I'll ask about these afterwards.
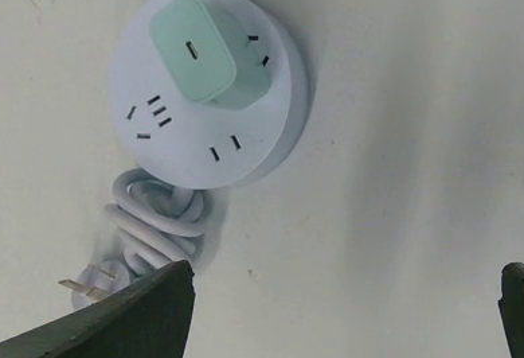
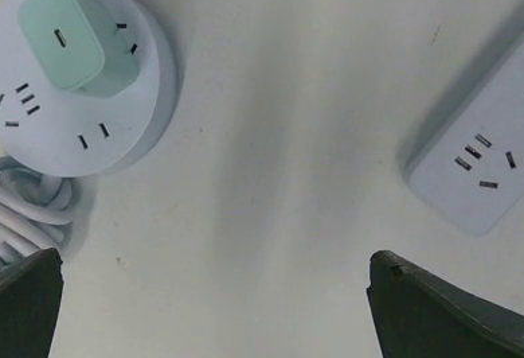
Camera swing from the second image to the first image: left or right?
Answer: left
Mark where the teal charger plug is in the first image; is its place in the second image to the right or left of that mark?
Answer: left
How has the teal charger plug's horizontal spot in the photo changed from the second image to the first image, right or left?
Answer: right
